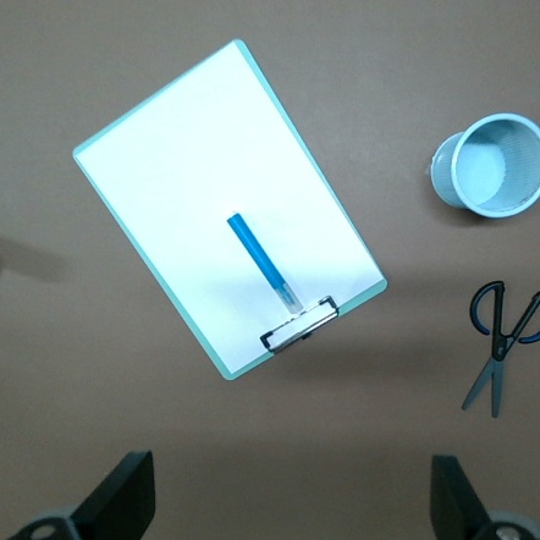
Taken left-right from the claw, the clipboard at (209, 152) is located 11.4 centimetres to the left.
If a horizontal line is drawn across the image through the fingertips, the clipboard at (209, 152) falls above it.
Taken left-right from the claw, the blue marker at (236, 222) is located 8.5 centimetres to the left.
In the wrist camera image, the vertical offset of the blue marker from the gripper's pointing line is 9.7 centimetres up.
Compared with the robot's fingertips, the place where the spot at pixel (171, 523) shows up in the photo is lower.
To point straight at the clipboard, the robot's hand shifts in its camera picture up.
